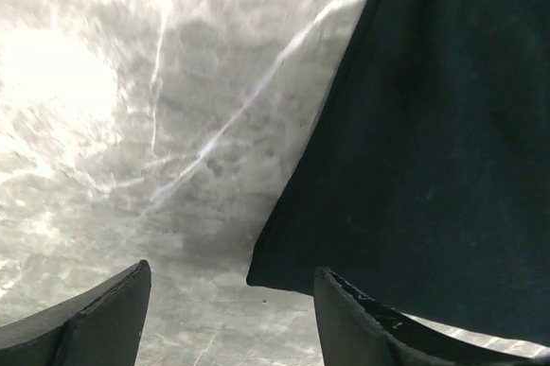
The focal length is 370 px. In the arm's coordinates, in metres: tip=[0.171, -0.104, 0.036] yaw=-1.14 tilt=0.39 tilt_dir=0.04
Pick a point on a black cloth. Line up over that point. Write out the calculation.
Black cloth: at (437, 141)
Going straight down, the gripper lands at: (223, 232)
Error right in the picture ≈ 0.094 m
Error up in the picture ≈ 0.044 m
Picture right, in the arm's axes = (cos(yaw), sin(yaw)) = (cos(-1.14), sin(-1.14)) = (0.418, -0.909)
Picture up, in the arm's axes = (-sin(yaw), cos(yaw)) = (0.909, 0.418)
Move = error right × picture right + error up × picture up = 0.094 × (0.418, -0.909) + 0.044 × (0.909, 0.418) = (0.079, -0.067) m
Goal = tip + move = (0.171, -0.104) + (0.079, -0.067) = (0.250, -0.171) m
Distance to move = √(0.079² + (-0.067)²) = 0.104 m
Already lined up (within 0.02 m)? 0.104 ≥ 0.02, so no
